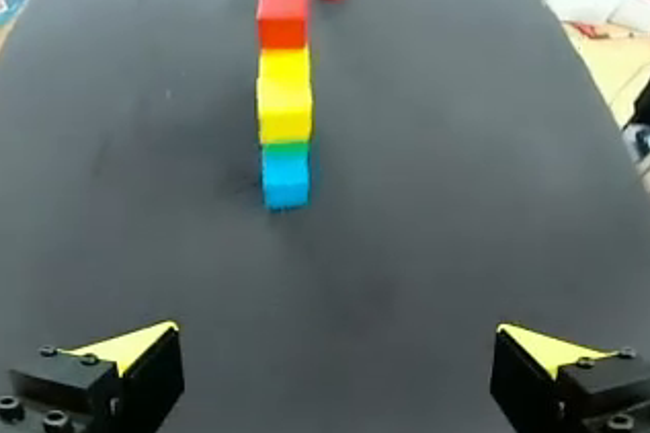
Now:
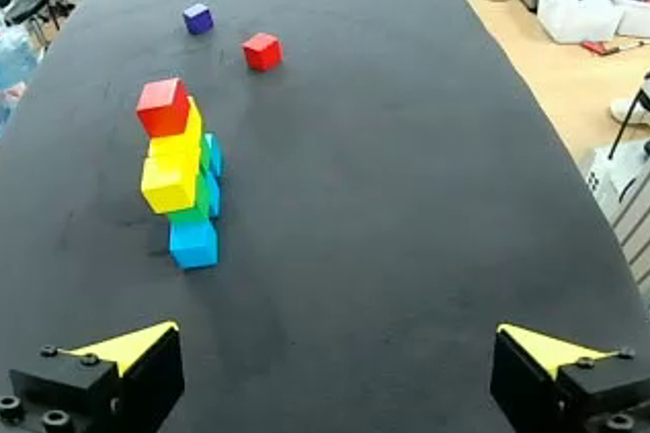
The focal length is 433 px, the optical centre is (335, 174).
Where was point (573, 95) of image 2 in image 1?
hidden
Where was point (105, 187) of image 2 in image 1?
[153, 106]
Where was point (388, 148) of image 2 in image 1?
[471, 100]
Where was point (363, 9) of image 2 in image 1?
out of view
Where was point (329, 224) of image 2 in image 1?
[423, 170]
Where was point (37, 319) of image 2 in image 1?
[71, 261]
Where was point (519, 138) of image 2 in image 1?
[582, 111]
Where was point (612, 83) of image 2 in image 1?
[599, 66]
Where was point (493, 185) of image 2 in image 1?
[564, 151]
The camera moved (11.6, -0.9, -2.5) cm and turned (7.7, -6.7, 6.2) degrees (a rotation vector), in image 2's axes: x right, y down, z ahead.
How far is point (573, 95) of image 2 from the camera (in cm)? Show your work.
In image 1: hidden, so can't triangulate
Estimated depth ≈ 150.7 cm
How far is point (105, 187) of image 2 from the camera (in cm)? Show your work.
In image 1: (153, 106)
Lens distortion: too large to triangulate
Estimated depth ≈ 40.2 cm
